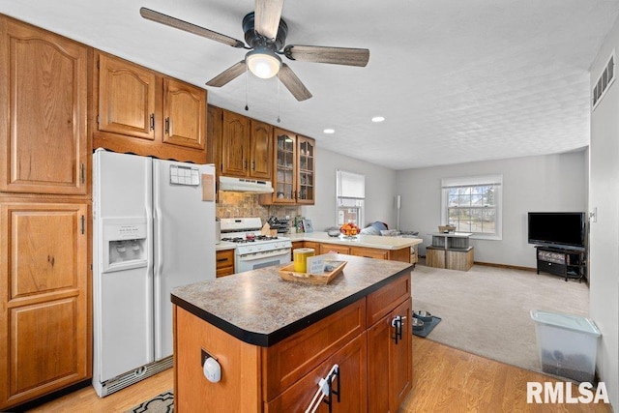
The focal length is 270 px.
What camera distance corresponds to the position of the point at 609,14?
61.7 inches

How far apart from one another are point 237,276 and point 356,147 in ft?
12.9

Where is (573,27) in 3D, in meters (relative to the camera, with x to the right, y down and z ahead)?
(1.62, -1.10, 1.69)

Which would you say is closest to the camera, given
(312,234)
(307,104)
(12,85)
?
(12,85)

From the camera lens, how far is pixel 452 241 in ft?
19.8

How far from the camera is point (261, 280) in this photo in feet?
4.69

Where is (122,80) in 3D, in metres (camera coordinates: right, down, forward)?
(-1.41, -0.95, 2.07)

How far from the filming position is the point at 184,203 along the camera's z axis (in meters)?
2.25

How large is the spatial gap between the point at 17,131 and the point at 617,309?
3708 millimetres

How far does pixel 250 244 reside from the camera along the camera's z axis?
115 inches

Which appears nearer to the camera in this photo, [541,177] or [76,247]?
[76,247]

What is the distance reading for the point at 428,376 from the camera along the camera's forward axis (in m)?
2.11

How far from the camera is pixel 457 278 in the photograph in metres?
5.01

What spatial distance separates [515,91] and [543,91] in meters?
0.26

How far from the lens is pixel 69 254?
1.86 metres

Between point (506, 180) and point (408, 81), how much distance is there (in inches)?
190

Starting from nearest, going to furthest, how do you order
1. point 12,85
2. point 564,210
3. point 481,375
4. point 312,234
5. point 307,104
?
point 12,85, point 481,375, point 307,104, point 312,234, point 564,210

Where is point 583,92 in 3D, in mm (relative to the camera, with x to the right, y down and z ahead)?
(2588, -1077, 2588)

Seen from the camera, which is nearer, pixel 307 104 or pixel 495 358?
pixel 495 358

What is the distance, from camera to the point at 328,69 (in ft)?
7.25

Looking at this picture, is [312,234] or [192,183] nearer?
[192,183]

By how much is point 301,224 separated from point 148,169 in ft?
8.86

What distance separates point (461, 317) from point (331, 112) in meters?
2.85
